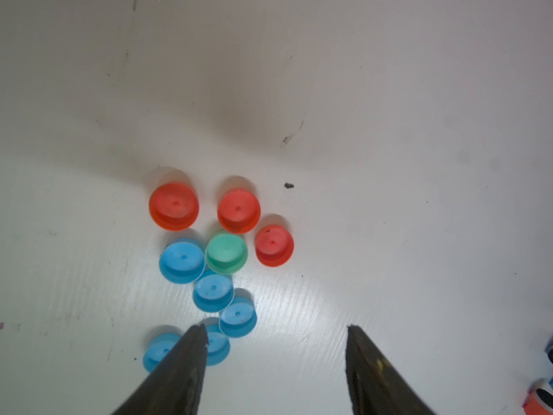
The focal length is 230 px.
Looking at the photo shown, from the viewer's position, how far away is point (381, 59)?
14.5cm

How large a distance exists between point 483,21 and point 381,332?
0.232m

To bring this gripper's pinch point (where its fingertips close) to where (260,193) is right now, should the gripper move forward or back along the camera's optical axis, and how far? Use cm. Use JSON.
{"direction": "forward", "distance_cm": 5.2}

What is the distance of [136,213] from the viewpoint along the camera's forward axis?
13.3 centimetres

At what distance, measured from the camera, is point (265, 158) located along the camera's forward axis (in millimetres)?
142

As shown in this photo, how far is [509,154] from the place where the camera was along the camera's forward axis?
192 millimetres

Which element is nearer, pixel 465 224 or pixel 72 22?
pixel 72 22

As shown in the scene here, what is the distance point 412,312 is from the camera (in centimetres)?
21.1

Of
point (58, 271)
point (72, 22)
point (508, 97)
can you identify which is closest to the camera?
point (72, 22)

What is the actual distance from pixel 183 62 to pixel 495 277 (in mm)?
315

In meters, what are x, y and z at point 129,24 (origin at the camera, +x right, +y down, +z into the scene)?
(-0.071, -0.083, 0.110)

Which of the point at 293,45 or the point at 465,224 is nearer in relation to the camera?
the point at 293,45

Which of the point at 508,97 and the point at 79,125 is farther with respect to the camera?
the point at 508,97

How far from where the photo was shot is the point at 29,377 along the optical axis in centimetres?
14.1

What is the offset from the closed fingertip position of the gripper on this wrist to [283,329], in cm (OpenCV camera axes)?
(0.5, 3.8, 8.4)

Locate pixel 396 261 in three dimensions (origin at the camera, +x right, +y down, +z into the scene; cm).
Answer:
(9.8, 4.2, 19.1)

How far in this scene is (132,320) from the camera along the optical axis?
148mm

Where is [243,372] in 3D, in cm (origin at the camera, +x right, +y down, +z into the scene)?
(-2.6, 12.0, 18.1)

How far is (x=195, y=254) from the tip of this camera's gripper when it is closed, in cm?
7.3

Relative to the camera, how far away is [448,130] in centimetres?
17.1

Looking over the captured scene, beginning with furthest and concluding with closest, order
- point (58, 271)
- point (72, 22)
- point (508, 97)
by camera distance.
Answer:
1. point (508, 97)
2. point (58, 271)
3. point (72, 22)

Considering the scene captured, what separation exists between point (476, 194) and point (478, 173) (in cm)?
1.7

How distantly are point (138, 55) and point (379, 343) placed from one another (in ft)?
0.867

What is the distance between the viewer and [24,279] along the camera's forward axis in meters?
0.127

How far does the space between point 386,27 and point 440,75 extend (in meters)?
0.052

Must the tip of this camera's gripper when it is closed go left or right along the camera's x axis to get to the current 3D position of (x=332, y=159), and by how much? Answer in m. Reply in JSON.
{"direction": "right", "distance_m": 0.037}

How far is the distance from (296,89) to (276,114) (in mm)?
18
